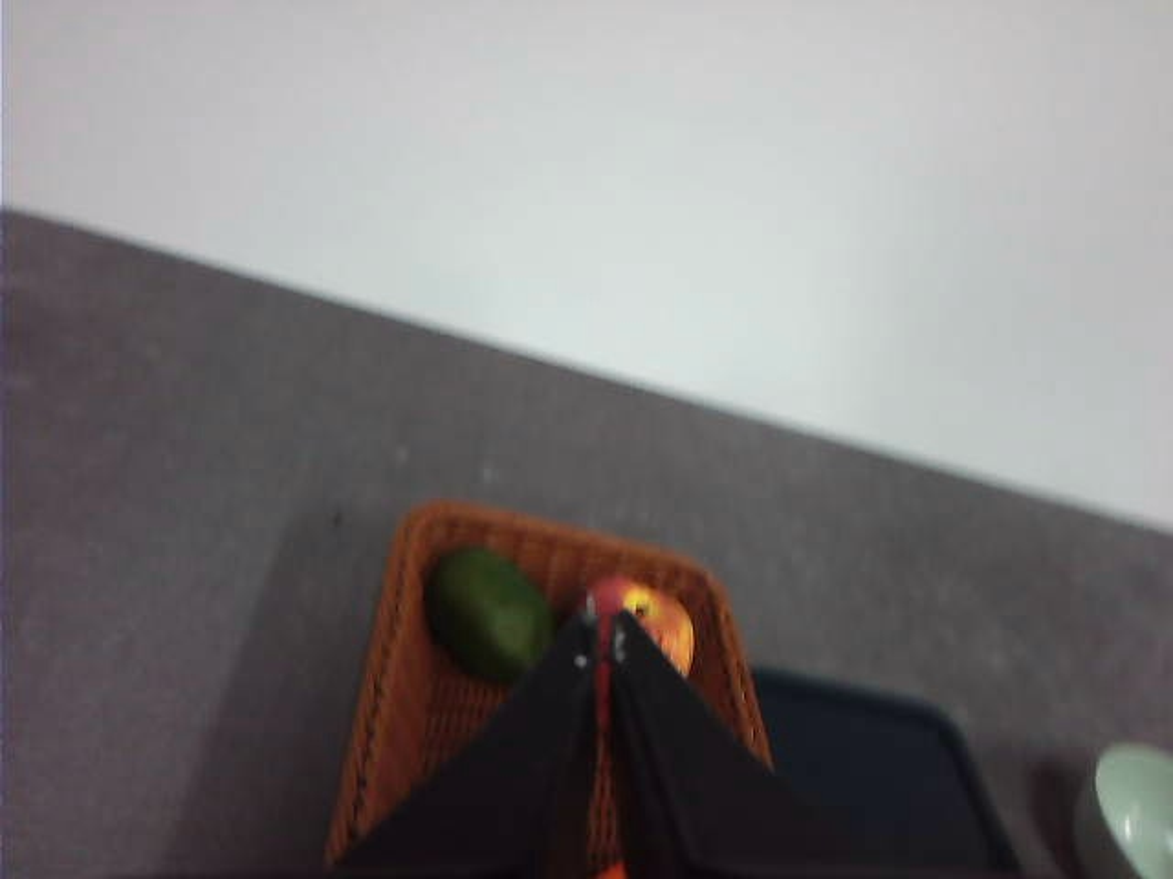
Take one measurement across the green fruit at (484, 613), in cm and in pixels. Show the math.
Real size: about 5.4 cm
Edges: (447, 648), (524, 577)
Size in pixels = sqrt((524 - 447)^2 + (648 - 577)^2) = 105 px
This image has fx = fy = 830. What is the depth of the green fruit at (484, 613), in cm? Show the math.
Distance from the camera = focal length * real size / size in pixels = 830 * 5.4 / 105 = 42.7 cm
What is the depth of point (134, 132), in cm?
64.9
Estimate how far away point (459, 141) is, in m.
0.670
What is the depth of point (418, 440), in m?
0.619
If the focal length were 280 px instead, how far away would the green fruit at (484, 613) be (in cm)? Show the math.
Distance from the camera = focal length * real size / size in pixels = 280 * 5.4 / 105 = 14.4 cm
